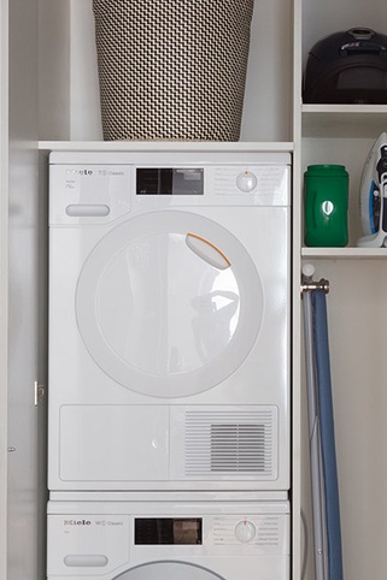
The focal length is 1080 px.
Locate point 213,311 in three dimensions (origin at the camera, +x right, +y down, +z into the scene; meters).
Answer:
(0.05, 0.05, 2.68)

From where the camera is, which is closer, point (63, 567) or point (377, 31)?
point (63, 567)

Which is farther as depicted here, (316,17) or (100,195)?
(316,17)

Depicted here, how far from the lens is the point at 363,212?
288cm

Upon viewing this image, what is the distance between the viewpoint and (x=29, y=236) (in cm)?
263

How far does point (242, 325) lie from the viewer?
268 centimetres

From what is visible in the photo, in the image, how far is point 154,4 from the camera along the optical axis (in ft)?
8.65

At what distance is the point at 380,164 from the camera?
285 centimetres

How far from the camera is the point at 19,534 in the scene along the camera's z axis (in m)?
2.45

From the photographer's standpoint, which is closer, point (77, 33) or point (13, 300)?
point (13, 300)

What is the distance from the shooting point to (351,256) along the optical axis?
2908 millimetres

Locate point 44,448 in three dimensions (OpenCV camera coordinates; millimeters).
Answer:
(-395, 419, 2824)

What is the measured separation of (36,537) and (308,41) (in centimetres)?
160

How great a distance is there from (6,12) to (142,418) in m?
1.00

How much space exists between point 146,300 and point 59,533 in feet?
2.05

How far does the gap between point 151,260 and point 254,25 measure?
0.87 meters

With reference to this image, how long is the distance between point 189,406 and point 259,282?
35 centimetres

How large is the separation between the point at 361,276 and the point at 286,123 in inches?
19.2

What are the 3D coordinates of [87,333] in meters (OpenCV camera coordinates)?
(-0.26, 0.11, 2.69)

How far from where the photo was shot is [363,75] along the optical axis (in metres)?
2.82

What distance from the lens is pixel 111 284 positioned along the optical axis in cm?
270
